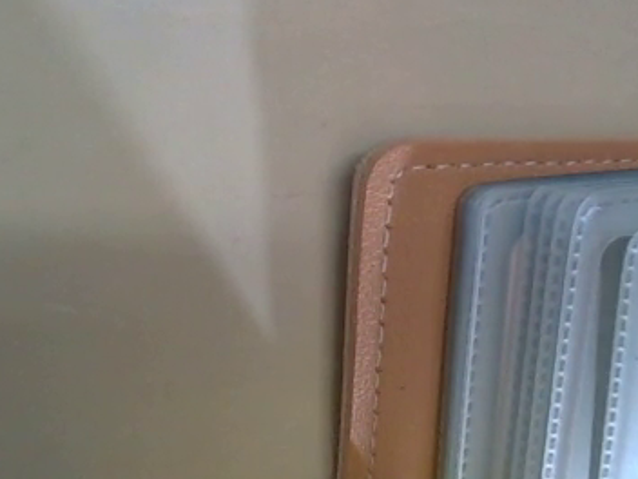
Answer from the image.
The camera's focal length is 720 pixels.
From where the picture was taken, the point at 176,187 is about 74 millimetres away.
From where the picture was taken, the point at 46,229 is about 71 millimetres away.
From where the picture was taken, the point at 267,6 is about 73 millimetres away.
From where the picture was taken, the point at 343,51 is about 77 millimetres away.
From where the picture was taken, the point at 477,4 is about 82 millimetres away.
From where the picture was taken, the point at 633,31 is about 91 millimetres away.
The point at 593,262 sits 83 millimetres from the camera.
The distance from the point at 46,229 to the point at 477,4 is 53 millimetres.
